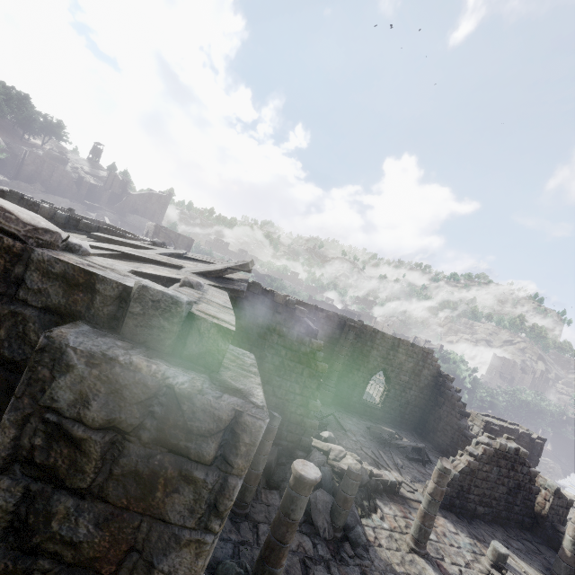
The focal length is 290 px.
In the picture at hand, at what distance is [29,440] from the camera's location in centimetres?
147

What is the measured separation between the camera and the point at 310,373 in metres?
12.4

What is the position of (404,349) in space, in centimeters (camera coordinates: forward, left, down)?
(2373, -968, 515)

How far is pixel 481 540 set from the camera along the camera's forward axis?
41.8 ft

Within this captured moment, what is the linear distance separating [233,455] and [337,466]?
1295 cm

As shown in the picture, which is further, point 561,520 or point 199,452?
point 561,520

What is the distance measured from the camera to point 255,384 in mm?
2070

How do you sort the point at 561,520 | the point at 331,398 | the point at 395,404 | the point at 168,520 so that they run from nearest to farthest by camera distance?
1. the point at 168,520
2. the point at 561,520
3. the point at 331,398
4. the point at 395,404

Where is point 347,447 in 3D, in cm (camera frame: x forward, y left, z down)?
(1648, -343, 920)

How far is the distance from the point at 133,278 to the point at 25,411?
104cm

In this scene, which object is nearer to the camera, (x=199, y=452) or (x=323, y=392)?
(x=199, y=452)

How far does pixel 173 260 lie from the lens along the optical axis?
778cm

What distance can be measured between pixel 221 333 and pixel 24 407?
1059mm

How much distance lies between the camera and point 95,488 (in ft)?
5.02

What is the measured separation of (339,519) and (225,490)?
10.7 metres

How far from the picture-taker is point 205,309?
229cm

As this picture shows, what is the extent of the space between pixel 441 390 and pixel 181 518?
2704 cm

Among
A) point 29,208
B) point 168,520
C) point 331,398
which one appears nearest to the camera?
point 168,520

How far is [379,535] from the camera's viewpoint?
34.9ft

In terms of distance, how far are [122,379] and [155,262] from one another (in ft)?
21.0

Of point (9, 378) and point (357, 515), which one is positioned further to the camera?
point (357, 515)

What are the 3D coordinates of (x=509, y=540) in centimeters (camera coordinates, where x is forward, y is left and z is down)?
(1355, -1048, 1192)

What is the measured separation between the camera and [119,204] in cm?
7375
